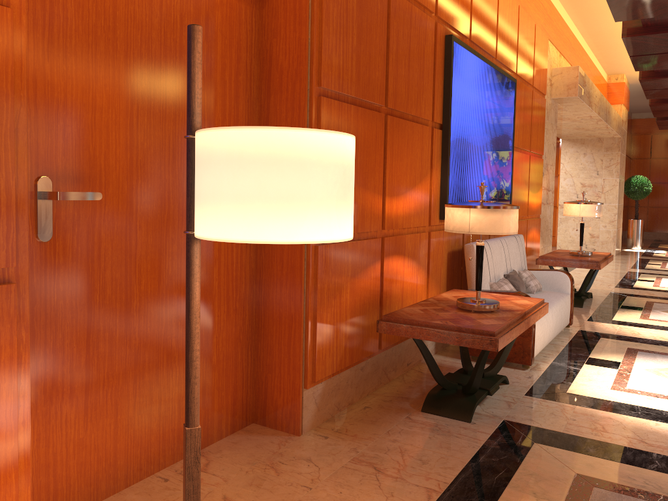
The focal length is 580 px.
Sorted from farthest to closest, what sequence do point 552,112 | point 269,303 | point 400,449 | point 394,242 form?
point 552,112, point 394,242, point 269,303, point 400,449

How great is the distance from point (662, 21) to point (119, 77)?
21.6 feet

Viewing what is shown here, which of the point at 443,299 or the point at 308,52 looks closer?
the point at 308,52

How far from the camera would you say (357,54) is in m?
3.38

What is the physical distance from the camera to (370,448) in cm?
302

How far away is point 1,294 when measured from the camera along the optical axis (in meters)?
1.68

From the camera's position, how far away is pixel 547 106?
8.08 metres

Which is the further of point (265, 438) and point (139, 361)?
point (265, 438)

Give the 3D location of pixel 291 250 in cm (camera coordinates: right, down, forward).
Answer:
(-23, 13, 312)

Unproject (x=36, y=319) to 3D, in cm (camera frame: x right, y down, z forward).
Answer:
(-112, 34, 217)

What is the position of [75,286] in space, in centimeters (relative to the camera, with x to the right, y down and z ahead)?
(-103, 23, 230)

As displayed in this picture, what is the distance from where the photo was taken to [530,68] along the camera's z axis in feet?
22.8

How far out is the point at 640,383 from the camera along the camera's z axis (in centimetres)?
418

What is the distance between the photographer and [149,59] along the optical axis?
101 inches

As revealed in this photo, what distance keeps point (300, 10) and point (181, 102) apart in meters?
0.83

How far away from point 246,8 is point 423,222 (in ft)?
6.72

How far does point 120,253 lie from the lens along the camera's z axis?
2.48 m

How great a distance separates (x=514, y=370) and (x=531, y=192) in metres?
3.44

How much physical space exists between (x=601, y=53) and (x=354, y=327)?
33.7ft

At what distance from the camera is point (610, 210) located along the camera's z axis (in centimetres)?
1347

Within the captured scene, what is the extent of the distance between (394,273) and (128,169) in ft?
6.69

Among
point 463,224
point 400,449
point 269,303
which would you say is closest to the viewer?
point 400,449

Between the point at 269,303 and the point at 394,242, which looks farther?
the point at 394,242
